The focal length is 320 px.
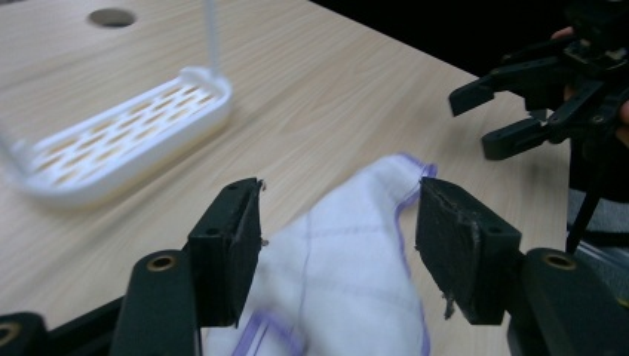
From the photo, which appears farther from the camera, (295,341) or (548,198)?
(548,198)

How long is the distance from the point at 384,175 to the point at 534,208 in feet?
0.515

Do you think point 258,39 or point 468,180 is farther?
point 258,39

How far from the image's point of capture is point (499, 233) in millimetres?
68

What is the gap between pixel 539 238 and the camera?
0.875ft

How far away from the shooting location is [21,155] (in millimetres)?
185

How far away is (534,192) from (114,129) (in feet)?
1.218

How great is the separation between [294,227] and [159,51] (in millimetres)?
259

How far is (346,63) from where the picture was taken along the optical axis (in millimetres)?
393

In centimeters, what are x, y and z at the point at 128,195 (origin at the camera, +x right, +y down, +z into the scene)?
(-12.9, 1.2, 22.3)

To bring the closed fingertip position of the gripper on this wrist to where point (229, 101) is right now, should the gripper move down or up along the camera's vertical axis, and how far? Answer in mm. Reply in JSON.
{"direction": "up", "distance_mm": 71}

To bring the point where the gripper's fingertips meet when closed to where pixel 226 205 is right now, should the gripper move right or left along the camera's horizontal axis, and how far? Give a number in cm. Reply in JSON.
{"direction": "left", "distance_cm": 3.3}

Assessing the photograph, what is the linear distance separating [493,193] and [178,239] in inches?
10.49

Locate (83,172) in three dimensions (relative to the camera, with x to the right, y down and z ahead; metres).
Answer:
(-0.154, -0.003, 0.214)

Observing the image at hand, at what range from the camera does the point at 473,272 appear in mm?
71

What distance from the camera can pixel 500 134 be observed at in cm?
23.6

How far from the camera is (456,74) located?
0.424 m

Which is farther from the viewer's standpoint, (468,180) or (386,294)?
(468,180)

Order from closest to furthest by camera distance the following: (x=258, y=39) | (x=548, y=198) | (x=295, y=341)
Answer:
(x=295, y=341) → (x=548, y=198) → (x=258, y=39)

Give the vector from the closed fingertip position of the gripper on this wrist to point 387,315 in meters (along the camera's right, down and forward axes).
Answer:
(0.029, 0.067, 0.057)

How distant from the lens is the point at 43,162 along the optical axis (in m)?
0.213

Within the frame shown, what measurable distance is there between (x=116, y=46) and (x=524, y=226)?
0.430 metres

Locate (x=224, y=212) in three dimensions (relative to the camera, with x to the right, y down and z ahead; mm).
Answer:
(-22, 9, 79)

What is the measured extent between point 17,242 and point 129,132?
9.8 centimetres

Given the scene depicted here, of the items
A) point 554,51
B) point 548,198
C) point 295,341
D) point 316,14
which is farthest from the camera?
point 316,14

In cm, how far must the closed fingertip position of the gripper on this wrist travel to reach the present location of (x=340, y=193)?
11.2

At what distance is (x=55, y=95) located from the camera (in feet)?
0.890
